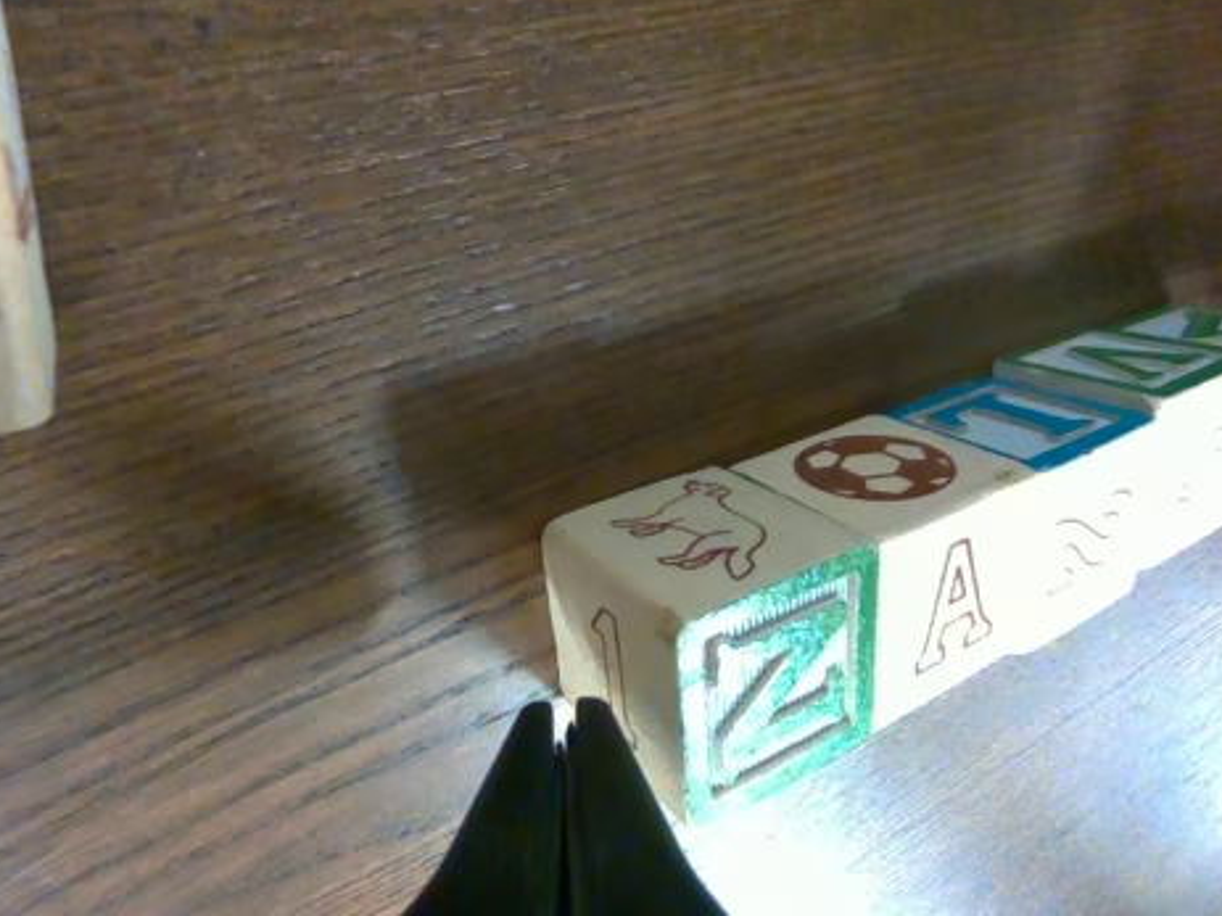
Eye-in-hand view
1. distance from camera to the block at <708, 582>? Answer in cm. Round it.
10 cm
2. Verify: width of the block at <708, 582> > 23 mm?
Yep
